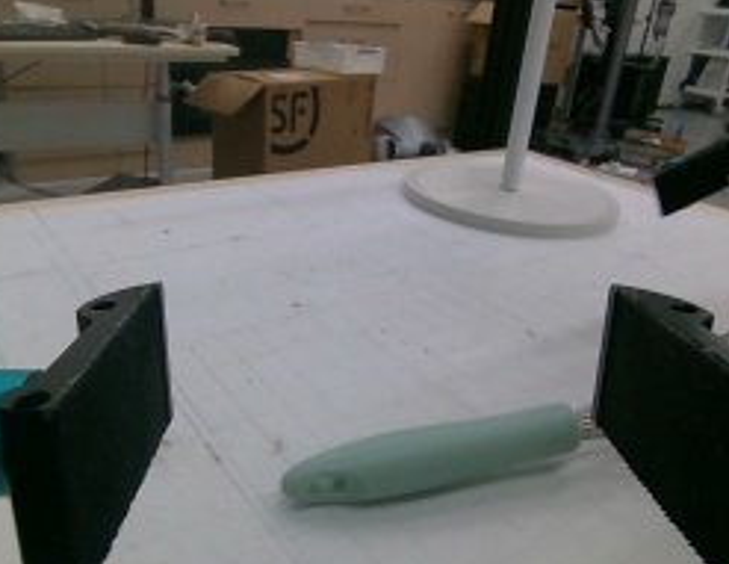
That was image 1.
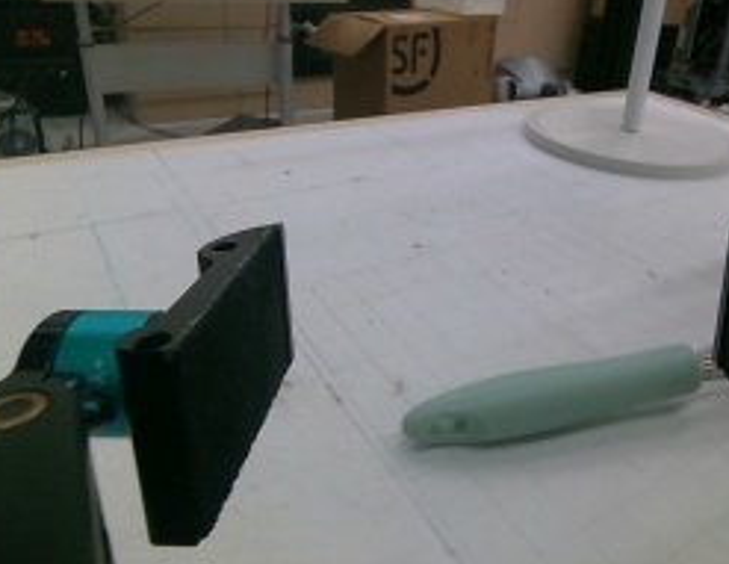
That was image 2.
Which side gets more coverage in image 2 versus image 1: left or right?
left

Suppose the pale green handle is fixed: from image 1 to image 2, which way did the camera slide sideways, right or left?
left

